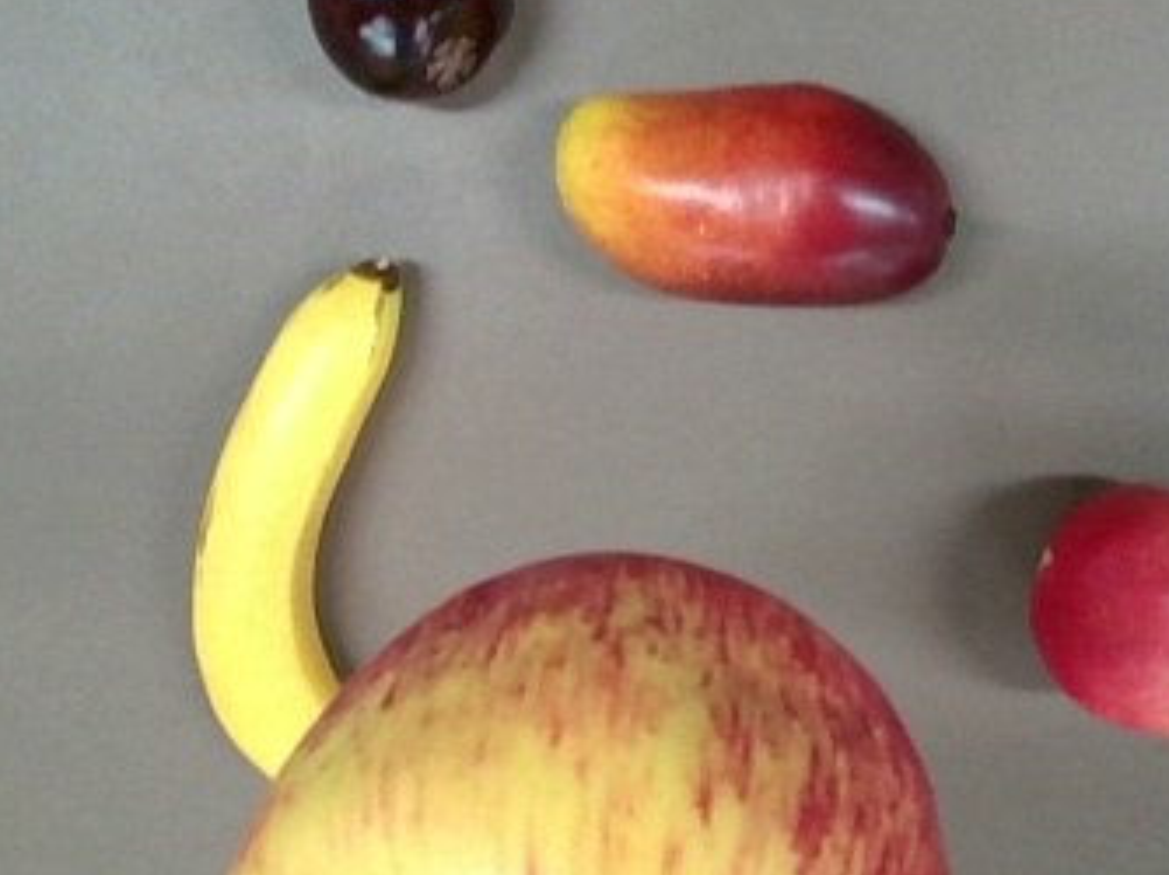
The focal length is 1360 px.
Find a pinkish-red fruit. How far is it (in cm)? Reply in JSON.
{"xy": [1163, 617], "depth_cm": 39.6}
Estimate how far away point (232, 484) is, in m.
0.435
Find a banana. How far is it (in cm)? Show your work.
Location: (253, 596)
Endpoints: (244, 749), (324, 284)
Apparent size = sqrt((324 - 244)^2 + (749 - 284)^2) = 472 px
True size ≈ 15.8 cm
Depth = focal length * true size / apparent size = 1360 * 15.8 / 472 = 45.5 cm
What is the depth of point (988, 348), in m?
0.453
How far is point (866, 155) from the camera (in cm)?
39.2
